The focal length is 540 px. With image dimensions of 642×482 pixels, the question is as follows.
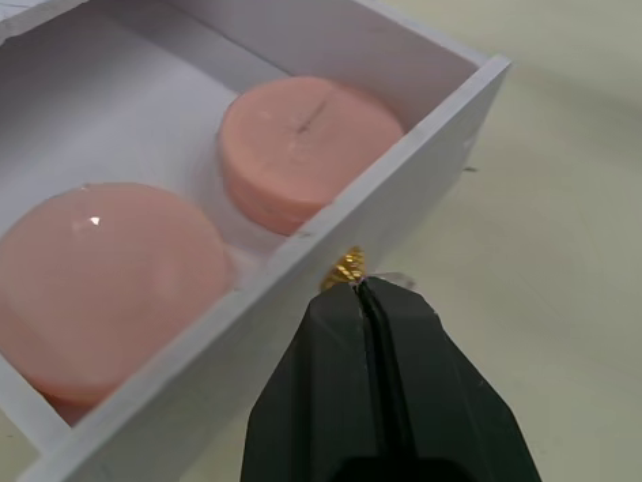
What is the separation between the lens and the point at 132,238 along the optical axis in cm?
12.4

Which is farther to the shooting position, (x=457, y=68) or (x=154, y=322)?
(x=457, y=68)

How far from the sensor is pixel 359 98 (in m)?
0.169

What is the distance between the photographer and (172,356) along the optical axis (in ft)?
0.287

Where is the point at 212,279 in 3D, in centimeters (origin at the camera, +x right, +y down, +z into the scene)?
(-2.5, 0.9, 12.2)

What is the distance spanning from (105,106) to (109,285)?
77 mm

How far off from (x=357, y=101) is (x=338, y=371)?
4.66 inches

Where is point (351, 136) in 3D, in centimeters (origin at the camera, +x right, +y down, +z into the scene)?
(0.9, -3.1, 15.8)

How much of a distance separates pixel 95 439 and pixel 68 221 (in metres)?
0.062

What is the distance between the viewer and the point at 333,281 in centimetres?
12.8

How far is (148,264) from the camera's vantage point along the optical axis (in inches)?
4.75

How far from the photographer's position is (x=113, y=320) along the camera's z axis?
11.2cm

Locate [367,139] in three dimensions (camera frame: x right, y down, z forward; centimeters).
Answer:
(1.3, -3.0, 15.7)

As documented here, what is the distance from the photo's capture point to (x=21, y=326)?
10.9 cm

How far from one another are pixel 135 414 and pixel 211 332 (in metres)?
0.017

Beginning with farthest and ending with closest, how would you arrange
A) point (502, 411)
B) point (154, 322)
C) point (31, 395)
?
point (154, 322) > point (31, 395) > point (502, 411)

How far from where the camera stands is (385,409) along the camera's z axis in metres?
0.064

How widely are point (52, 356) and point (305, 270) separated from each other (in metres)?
0.054

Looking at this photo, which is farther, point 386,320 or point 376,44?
point 376,44

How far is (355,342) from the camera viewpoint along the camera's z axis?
7.0cm

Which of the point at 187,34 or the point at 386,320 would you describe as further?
the point at 187,34

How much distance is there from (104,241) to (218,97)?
0.254 ft

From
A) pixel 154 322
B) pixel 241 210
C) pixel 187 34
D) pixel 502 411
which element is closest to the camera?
pixel 502 411
